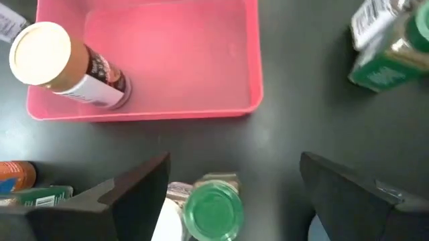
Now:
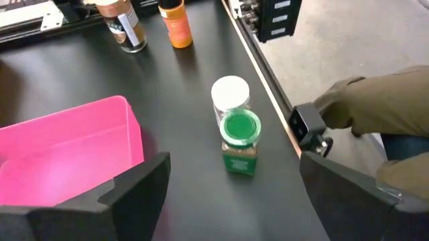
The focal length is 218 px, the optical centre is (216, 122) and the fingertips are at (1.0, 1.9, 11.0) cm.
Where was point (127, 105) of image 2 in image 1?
out of view
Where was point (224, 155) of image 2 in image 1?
[379, 58]
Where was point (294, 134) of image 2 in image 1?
out of view
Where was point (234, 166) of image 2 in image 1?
[372, 76]
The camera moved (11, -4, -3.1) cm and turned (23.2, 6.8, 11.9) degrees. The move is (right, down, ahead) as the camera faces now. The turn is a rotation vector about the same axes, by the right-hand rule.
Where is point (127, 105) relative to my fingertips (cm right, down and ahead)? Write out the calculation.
Same point in image 1: out of view, so can't triangulate
Depth by eye ~ 31.3 cm
Right of the camera = (x - centre x) * depth / focal length = (127 - 216) * 31.3 / 218 = -12.8 cm
Down from the camera = (y - centre y) * depth / focal length = (105 - 122) * 31.3 / 218 = -2.4 cm
Offset = (right, down, depth) - fingertips = (-12.8, -2.4, 31.3) - (1.0, 1.9, 11.0) = (-13.8, -4.3, 20.3) cm
Would the fingertips close on that exact spot? no
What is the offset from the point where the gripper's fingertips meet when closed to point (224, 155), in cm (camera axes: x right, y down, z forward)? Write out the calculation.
Same point in image 1: (379, 58)
Lens distortion: small
With the camera's turn undone = (379, 58) rotated by (-23.2, -6.8, -11.9) degrees = (328, 123)
Parallax in x = 328 - 224 = 104 px
Pixels from centre = 328 - 216 = 112 px
Depth = (focal length * move right - pixels from centre * move ahead) / parallax = (218 * 11 - 112 * (-3.1)) / 104 = (2398 - (-347.2)) / 104 = 2745.2 / 104 = 26.4 cm
Right of the camera = (x - centre x) * depth / focal length = (224 - 216) * 26.4 / 218 = 1.0 cm
Down from the camera = (y - centre y) * depth / focal length = (155 - 122) * 26.4 / 218 = 4.0 cm
Offset = (right, down, depth) - fingertips = (1.0, 4.0, 26.4) - (1.0, 1.9, 11.0) = (0.0, 2.1, 15.4) cm
Would the fingertips close on that exact spot? no
